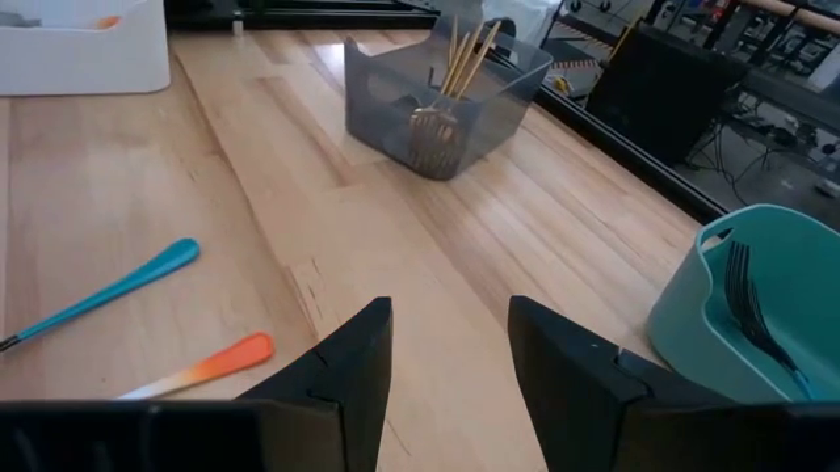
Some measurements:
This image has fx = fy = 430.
Question: Pulling the blue handle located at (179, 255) to centre it in the picture: is the leading edge its left or right side?
Answer: Right

Question: To put the blue handle at the image centre by sliding the object itself, should it move right or left?
Answer: Right

